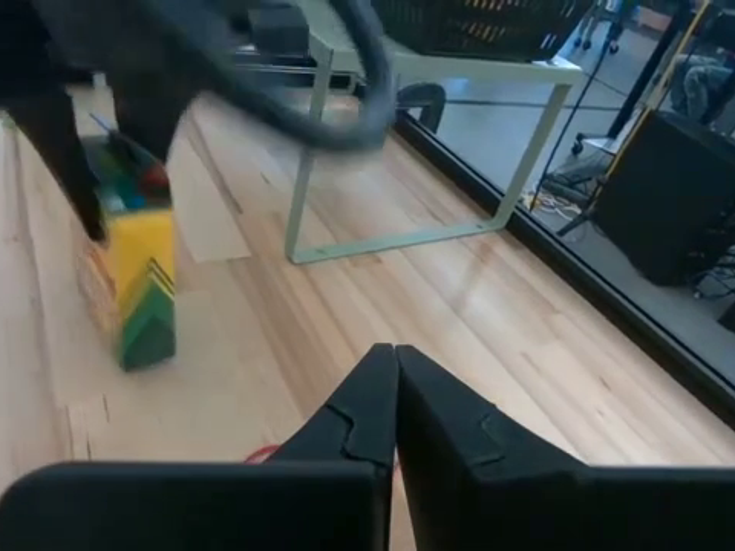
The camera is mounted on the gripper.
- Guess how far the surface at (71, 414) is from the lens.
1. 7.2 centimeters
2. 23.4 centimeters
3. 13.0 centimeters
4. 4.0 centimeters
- 2
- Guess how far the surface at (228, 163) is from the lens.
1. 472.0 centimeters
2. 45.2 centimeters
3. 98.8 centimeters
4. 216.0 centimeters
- 2
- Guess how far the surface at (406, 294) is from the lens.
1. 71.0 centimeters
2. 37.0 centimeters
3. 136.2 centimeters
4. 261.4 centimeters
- 2
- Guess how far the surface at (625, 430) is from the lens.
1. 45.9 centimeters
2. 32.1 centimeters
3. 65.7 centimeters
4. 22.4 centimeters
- 2
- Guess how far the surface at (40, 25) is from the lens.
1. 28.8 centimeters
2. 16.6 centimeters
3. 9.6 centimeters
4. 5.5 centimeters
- 2
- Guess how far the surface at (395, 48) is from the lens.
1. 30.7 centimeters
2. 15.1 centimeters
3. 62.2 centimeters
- 1
